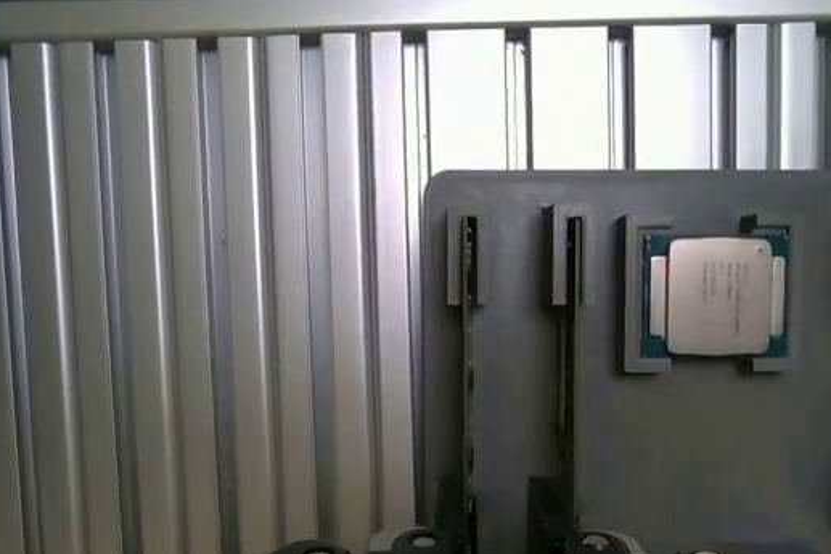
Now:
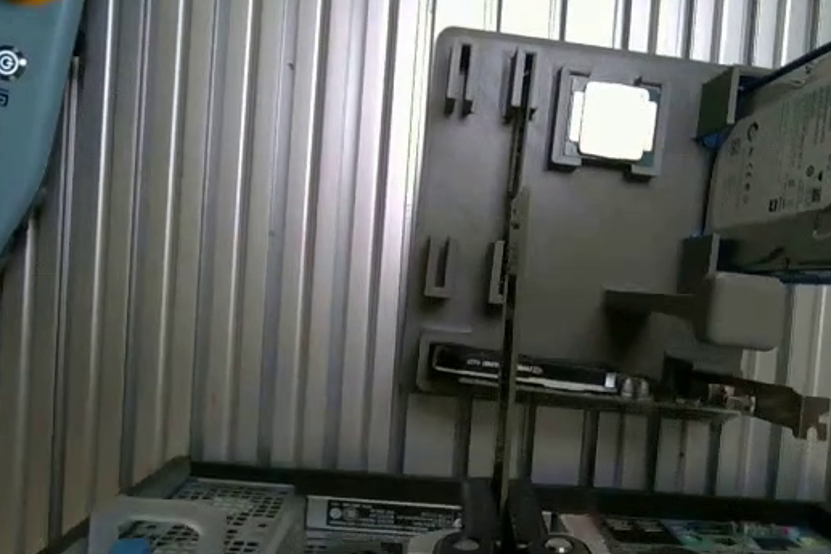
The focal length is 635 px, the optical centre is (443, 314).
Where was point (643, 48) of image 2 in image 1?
[759, 154]
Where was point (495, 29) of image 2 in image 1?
[522, 153]
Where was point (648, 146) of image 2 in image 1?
[777, 328]
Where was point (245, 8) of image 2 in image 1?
[146, 163]
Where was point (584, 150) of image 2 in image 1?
[674, 347]
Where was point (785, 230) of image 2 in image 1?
out of view
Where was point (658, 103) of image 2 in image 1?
[786, 256]
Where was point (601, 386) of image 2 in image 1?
out of view
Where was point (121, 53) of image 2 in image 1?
out of view
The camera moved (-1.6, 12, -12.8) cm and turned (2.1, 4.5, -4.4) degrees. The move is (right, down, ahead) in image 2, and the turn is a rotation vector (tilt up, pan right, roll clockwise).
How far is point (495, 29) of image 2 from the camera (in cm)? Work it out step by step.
Same point in image 1: (522, 153)
Lens distortion: small
Without the rotation = (522, 153) rotated by (-2.1, -4.5, 4.4) degrees = (482, 183)
Disparity in y = 183 - 29 = 154 px
Pixels from centre = 183 - 314 = -131 px
Depth = (focal length × move down - pixels from centre × move ahead) / disparity = (635 × 12 - (-131) × (-12.8)) / 154 = (7620 - 1676.8) / 154 = 5943.2 / 154 = 38.6 cm
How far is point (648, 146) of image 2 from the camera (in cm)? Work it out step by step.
Same point in image 1: (777, 328)
Lens distortion: small
Without the rotation = (777, 328) rotated by (-2.1, -4.5, 4.4) degrees = (714, 373)
Disparity in y = 373 - 146 = 227 px
Pixels from centre = 373 - 314 = 59 px
Depth = (focal length × move down - pixels from centre × move ahead) / disparity = (635 × 12 - 59 × (-12.8)) / 227 = (7620 - (-755.2)) / 227 = 8375.2 / 227 = 36.9 cm
